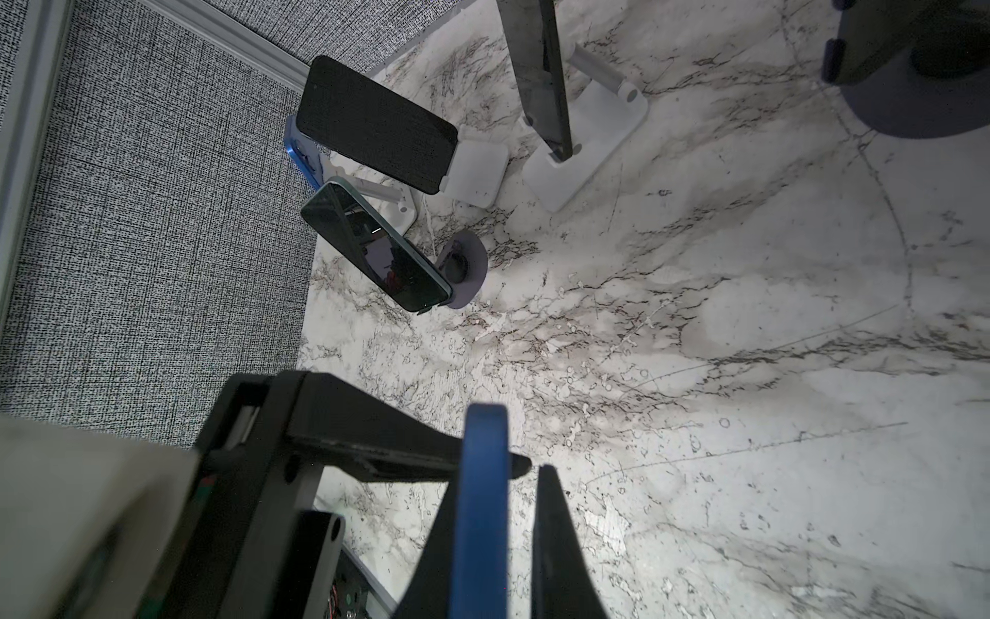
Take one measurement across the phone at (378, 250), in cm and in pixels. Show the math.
Physical size ≈ 14.4 cm
Edges: (317, 192), (435, 305)
Size in pixels = √((435 - 317)² + (305 - 192)²) = 163 px
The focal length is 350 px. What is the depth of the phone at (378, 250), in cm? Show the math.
Distance = focal length · physical size / size in pixels = 350 · 14.4 / 163 = 30.9 cm
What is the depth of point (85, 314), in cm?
53.7
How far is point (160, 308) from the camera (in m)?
0.599
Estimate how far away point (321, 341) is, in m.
0.625
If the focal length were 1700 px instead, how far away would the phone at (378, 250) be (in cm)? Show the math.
Distance = focal length · physical size / size in pixels = 1700 · 14.4 / 163 = 150.2 cm
